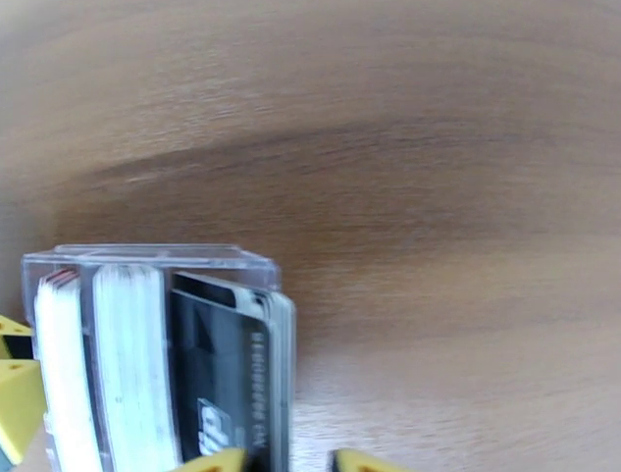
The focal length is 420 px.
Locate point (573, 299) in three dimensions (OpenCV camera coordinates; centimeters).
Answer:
(12.8, 3.0, 16.8)

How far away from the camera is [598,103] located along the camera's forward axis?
16.8cm

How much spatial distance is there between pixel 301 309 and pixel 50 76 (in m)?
0.180

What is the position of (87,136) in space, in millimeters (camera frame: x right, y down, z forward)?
(-108, -49, 175)

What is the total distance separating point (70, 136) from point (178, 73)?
2.51 inches

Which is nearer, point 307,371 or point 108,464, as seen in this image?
point 108,464

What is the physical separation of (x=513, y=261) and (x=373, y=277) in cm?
6.6

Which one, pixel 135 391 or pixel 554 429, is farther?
pixel 554 429

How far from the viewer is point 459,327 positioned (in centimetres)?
17.0

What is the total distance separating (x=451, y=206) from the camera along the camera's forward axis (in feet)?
0.558

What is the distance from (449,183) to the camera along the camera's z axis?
17.0 cm

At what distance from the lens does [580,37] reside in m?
0.169

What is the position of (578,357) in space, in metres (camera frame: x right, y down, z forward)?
(0.136, 0.060, 0.168)

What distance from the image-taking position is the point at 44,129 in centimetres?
17.6

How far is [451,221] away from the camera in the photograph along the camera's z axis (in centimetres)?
17.0

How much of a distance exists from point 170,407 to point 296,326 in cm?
7.1

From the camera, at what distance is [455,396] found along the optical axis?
17.0 cm

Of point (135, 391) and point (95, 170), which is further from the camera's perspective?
point (95, 170)

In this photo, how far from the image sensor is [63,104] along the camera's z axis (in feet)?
0.575

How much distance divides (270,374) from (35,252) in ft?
0.517

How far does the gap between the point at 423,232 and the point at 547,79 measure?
0.106m
